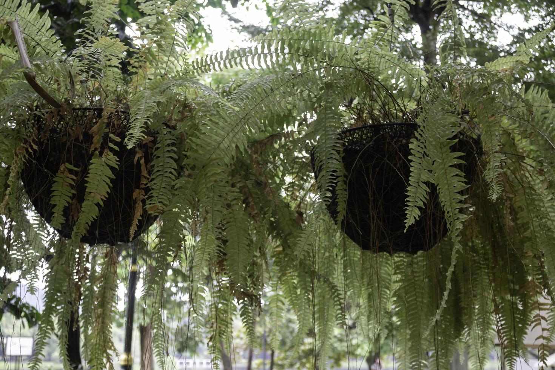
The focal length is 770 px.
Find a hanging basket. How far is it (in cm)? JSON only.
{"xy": [389, 189], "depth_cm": 159.8}
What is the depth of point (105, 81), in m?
1.71
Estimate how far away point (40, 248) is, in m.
1.81
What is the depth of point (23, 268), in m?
1.81
